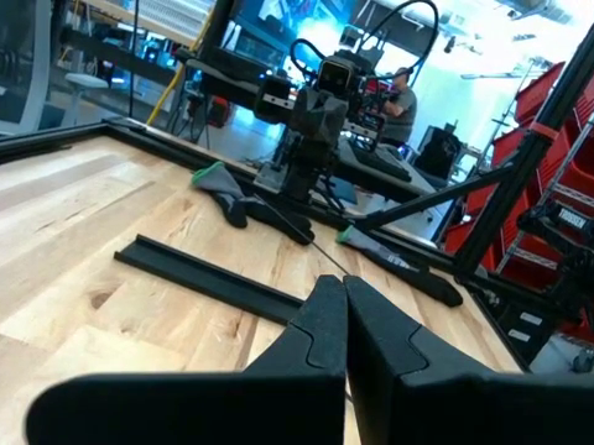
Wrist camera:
(1) which of the spot at (486, 42) and the spot at (210, 223) does the camera see from farther away
A) the spot at (210, 223)
B) the spot at (486, 42)
Solution: B
(2) In terms of depth, which comes first from the camera: the spot at (550, 37) or the spot at (339, 368)?
A) the spot at (550, 37)
B) the spot at (339, 368)
Solution: B
(3) I'd like to know the distance between the spot at (339, 368) and the spot at (458, 333).
A) 998 millimetres
B) 556 millimetres
C) 3221 millimetres
D) 1793 millimetres
Solution: B
